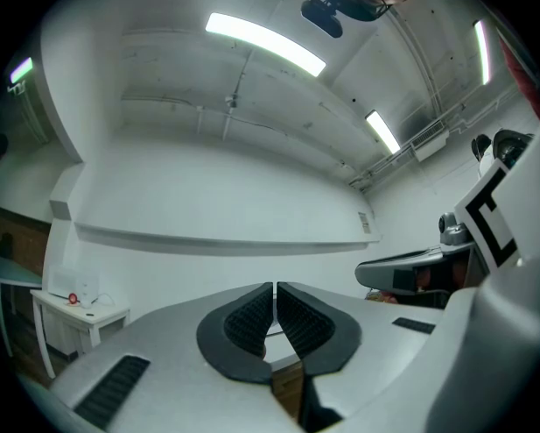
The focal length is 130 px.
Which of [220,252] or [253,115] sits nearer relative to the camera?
[220,252]

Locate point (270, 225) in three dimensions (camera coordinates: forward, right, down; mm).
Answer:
(1579, 0, 110)

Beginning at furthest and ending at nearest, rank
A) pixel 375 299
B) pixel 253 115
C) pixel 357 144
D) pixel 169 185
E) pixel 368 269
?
pixel 357 144
pixel 375 299
pixel 253 115
pixel 169 185
pixel 368 269

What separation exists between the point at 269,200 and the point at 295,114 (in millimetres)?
1450

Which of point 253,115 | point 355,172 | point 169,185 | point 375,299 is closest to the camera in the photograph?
point 169,185

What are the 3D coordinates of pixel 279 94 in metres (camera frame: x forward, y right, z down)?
(1.468, 0.122, -1.722)

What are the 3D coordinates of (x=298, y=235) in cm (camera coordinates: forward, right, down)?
(170.7, 36.8, 24.9)

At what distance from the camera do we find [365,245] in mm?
2671

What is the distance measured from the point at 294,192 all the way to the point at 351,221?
4.834ft

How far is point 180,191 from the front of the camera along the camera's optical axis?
4.100 feet

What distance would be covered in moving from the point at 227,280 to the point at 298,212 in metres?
1.284

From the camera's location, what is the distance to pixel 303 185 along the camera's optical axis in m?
2.189

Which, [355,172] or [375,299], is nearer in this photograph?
[375,299]

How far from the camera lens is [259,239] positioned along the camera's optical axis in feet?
4.738

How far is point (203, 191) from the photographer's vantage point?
137.0 centimetres

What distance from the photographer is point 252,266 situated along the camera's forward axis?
143.4 centimetres

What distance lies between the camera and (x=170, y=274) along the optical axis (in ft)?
3.402

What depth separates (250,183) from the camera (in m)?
1.701

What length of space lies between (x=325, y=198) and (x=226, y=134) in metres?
2.014

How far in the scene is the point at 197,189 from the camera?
1.346 m

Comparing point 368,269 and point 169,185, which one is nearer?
point 368,269

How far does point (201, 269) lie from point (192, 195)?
2.552 feet

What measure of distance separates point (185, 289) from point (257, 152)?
2.067 meters
